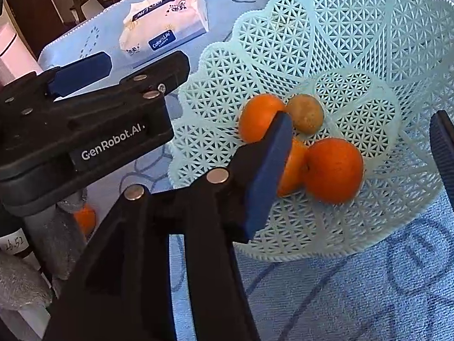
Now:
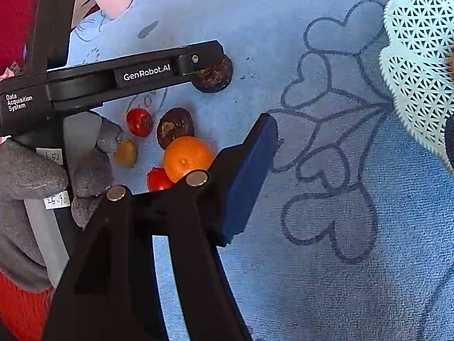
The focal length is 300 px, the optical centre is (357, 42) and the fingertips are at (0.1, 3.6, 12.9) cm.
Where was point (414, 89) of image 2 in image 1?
[201, 151]
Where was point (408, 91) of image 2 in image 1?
[193, 154]
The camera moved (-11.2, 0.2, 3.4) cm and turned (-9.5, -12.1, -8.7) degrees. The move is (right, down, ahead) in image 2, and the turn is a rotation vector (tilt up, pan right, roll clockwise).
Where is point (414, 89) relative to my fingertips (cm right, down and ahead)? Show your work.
Match in image 1: (201, 151)
Lens distortion: too large to triangulate
Estimated depth ≈ 17.9 cm
Right of the camera = (x - centre x) * depth / focal length = (414 - 357) * 17.9 / 300 = 3.4 cm
Down from the camera = (y - centre y) * depth / focal length = (89 - 42) * 17.9 / 300 = 2.8 cm
Offset = (right, down, depth) - fingertips = (3.4, 2.8, 17.9) - (0.1, 3.6, 12.9) = (3.3, -0.8, 5.0) cm
Between the fingers? no
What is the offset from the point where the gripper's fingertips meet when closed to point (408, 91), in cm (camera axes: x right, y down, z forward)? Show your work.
Match in image 1: (193, 154)
Lens distortion: too large to triangulate
Estimated depth ≈ 17.3 cm
Right of the camera = (x - centre x) * depth / focal length = (408 - 357) * 17.3 / 300 = 2.9 cm
Down from the camera = (y - centre y) * depth / focal length = (91 - 42) * 17.3 / 300 = 2.8 cm
Offset = (right, down, depth) - fingertips = (2.9, 2.8, 17.3) - (0.1, 3.6, 12.9) = (2.8, -0.8, 4.4) cm
Between the fingers? no
